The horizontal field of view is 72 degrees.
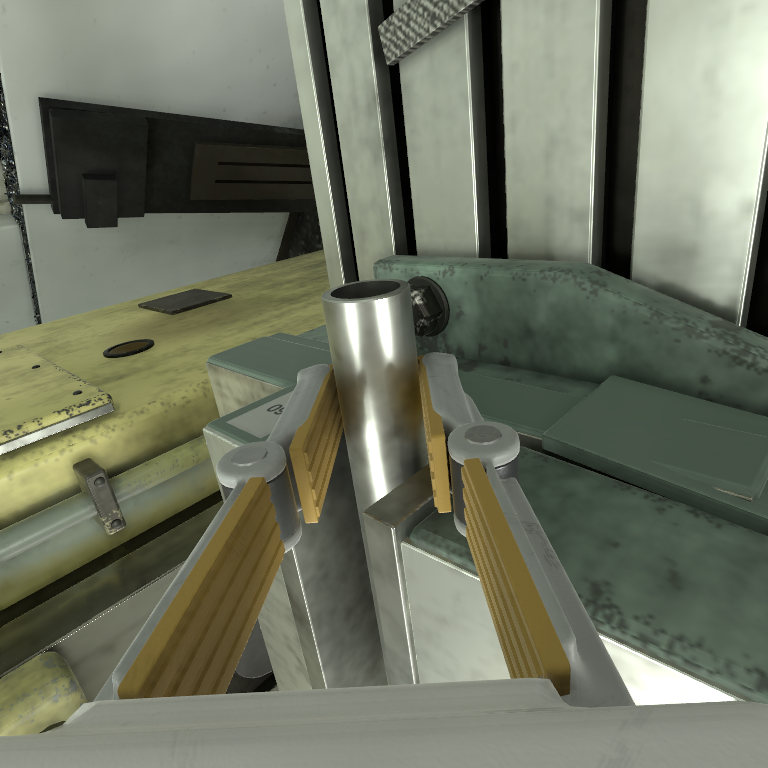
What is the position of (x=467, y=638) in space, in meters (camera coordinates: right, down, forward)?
(0.023, 0.071, 0.147)

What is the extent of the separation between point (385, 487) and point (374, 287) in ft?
0.23

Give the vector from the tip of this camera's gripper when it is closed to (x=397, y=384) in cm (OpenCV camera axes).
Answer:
(0.6, -0.9, -0.3)

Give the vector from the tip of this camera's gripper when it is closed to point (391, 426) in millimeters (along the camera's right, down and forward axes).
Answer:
(4, 5, 1)

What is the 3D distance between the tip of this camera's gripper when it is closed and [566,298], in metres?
0.10

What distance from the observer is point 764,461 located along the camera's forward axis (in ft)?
0.50

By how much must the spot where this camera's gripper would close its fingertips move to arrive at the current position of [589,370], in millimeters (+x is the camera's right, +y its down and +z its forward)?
(88, -15, 48)

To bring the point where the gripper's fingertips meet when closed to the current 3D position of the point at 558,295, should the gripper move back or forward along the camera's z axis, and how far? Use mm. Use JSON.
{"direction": "forward", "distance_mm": 45}

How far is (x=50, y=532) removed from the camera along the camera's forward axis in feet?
1.25

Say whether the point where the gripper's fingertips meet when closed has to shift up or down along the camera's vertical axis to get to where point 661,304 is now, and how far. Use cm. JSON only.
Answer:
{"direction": "up", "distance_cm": 3.9}

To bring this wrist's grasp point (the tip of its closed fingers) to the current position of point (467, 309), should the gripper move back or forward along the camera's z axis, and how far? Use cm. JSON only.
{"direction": "forward", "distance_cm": 8.0}

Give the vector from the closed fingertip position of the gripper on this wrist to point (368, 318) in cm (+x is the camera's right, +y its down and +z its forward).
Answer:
(-0.3, -2.9, -1.4)

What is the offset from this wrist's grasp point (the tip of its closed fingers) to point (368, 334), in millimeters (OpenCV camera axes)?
(-3, -25, -12)

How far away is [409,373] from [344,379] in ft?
0.07

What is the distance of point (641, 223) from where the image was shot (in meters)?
0.20

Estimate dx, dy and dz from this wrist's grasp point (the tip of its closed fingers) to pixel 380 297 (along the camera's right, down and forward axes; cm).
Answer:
(0.1, -3.6, -1.5)

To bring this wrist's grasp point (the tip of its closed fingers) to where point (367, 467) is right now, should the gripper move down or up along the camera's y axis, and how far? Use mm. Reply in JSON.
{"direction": "down", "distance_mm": 19}

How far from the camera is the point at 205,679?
0.09m

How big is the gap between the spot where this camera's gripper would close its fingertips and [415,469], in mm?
27

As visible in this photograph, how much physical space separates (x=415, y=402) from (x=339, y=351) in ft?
0.10
